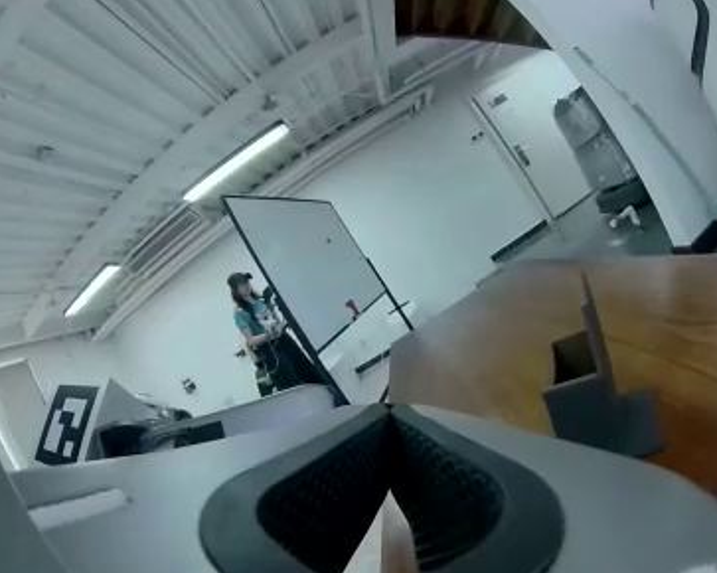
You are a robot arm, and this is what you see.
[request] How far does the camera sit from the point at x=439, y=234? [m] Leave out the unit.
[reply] 3.39
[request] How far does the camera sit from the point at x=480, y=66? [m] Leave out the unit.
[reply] 3.07
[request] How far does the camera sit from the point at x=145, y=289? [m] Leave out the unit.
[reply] 3.59
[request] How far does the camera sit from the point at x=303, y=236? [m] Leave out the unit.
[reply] 1.79
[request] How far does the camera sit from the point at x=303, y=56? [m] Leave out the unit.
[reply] 1.96
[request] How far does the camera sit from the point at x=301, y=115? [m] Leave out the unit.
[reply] 2.66
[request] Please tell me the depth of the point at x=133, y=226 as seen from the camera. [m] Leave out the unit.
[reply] 2.89
